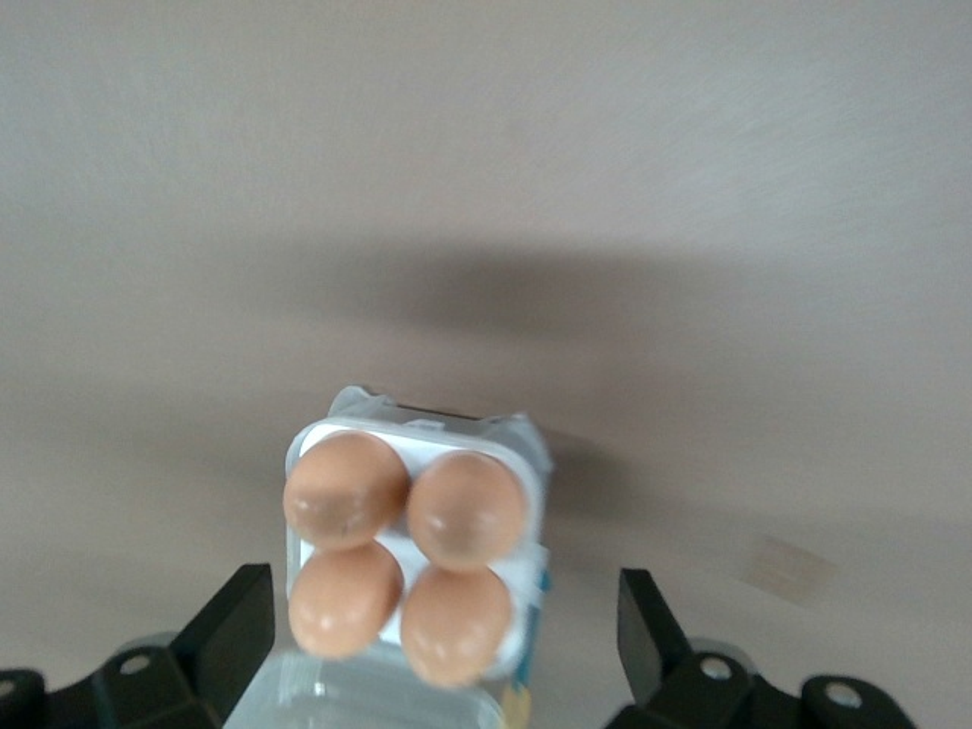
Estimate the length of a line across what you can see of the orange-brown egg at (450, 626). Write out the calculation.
Actual size ≈ 3.7 cm
Opposite edges: (401, 624), (506, 630)
Size in pixels = √((506 - 401)² + (630 - 624)²) = 105 px
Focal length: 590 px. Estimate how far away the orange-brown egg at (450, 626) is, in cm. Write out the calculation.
Depth = focal length · actual size / size in pixels = 590 · 3.7 / 105 = 20.8 cm
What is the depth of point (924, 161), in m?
0.19
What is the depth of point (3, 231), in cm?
27.6
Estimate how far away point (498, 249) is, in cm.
22.6
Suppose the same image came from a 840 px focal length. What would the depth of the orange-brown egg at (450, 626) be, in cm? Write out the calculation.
Depth = focal length · actual size / size in pixels = 840 · 3.7 / 105 = 29.6 cm
